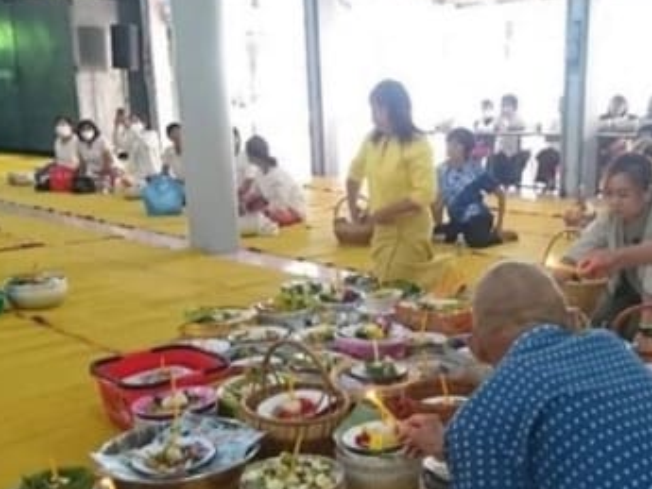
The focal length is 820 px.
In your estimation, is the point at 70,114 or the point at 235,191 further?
the point at 70,114

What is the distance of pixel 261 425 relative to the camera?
242 centimetres

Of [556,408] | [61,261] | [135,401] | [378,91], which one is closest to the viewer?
[556,408]

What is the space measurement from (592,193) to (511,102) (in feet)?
8.99

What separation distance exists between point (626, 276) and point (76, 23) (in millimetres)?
12411

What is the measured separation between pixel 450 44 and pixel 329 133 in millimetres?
6671

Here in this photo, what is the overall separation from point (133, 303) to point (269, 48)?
918 cm

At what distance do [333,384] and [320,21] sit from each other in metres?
9.41

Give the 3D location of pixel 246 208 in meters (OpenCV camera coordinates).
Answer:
(-0.67, -0.31, 7.34)

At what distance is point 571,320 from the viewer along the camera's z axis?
51.7 inches

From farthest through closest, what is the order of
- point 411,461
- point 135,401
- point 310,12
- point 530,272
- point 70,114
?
1. point 70,114
2. point 310,12
3. point 135,401
4. point 411,461
5. point 530,272

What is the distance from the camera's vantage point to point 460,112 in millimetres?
16286

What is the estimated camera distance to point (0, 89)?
16.1 meters

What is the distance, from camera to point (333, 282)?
4.43m

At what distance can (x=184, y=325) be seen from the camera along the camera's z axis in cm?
373

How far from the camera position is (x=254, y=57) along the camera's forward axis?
14.0 metres

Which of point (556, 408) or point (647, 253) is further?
point (647, 253)

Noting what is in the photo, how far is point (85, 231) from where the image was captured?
7.50 meters

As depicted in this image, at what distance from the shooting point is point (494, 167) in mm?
9627

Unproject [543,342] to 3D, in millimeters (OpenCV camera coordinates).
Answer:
(319, 144, 1179)

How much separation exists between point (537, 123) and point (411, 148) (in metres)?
9.46

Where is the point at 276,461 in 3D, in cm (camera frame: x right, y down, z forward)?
(-13, 58, 222)
